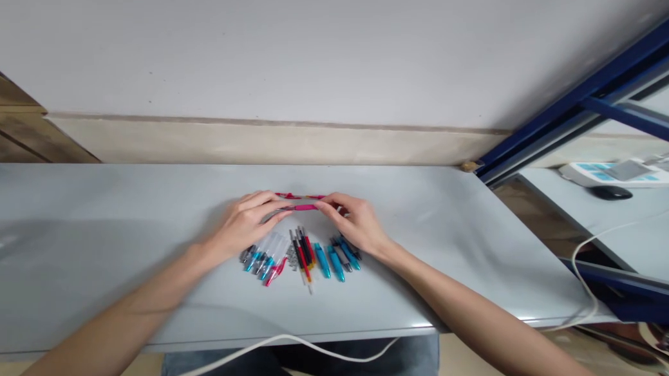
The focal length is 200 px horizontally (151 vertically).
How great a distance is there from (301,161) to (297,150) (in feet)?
0.124

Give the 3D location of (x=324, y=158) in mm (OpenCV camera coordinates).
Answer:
(-25, -92, 471)

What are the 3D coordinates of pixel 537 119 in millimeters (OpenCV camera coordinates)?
(382, -176, 444)

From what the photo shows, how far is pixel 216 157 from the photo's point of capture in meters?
0.412

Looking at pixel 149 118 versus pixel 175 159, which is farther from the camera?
pixel 175 159

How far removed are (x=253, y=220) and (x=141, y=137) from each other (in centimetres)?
34.5

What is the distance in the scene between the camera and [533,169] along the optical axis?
0.649m

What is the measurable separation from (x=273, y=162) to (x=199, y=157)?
0.527ft

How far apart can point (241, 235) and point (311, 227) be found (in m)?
0.130

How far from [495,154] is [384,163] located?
0.792 feet

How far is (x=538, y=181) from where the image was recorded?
643mm

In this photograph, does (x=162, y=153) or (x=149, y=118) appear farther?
(x=162, y=153)

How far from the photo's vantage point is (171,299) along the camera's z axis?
224 mm

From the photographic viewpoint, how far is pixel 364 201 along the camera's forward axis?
0.307m

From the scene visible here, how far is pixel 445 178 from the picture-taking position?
0.511 metres

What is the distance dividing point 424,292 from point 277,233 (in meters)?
0.231

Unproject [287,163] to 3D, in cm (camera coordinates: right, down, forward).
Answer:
(-10.9, -7.5, 46.1)

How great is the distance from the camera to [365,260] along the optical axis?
1.101ft

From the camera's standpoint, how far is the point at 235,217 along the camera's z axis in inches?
10.20

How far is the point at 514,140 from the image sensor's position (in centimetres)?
48.4
